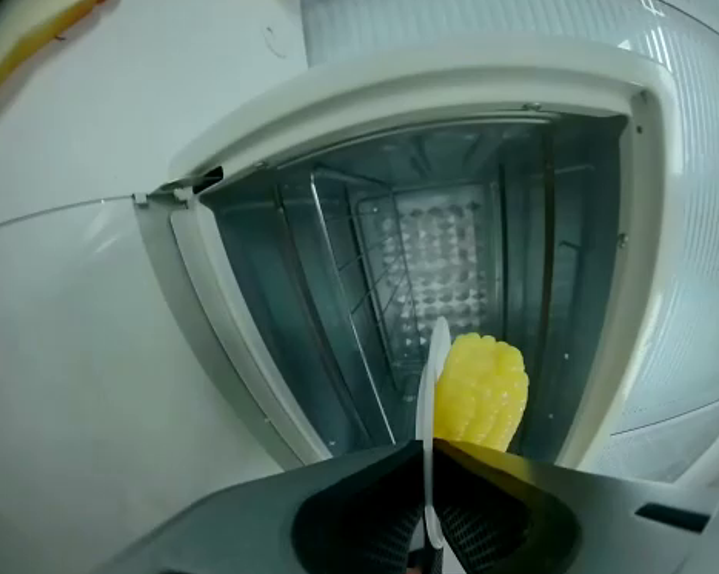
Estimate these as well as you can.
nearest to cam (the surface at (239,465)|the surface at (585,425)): surface at (585,425)
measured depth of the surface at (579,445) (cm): 10
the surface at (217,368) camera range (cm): 16
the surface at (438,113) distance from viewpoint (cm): 9
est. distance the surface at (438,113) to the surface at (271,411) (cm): 23
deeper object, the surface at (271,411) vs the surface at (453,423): surface at (271,411)
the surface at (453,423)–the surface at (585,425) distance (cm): 11
